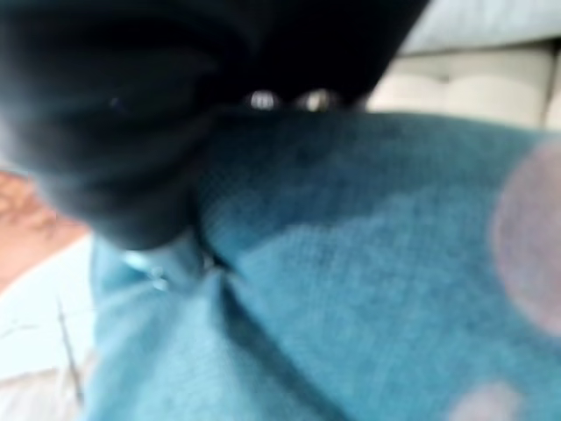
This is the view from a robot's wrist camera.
Operator: Guess how far the surface at (x=152, y=291) is from the lens.
Robot: Around 0.104 m
Operator: In this picture, how far from the camera is the surface at (x=477, y=340)?
Robot: Around 0.075 m
Operator: Could you estimate how far the surface at (x=452, y=390) is from the camera?
Robot: Around 0.080 m
Operator: At what distance from the camera does the surface at (x=284, y=205) appear?
Robot: Around 0.081 m
Operator: please estimate depth for the surface at (x=203, y=140)
Robot: Around 0.075 m
Operator: Say how far the surface at (x=181, y=260) is from the surface at (x=477, y=340).
Robot: Around 0.087 m
Operator: I need to know: is the surface at (x=367, y=148) over 0.035 m from the camera? Yes or no?
Robot: Yes
Operator: What distance is the surface at (x=181, y=260) from the camera at?
Robot: Around 0.087 m
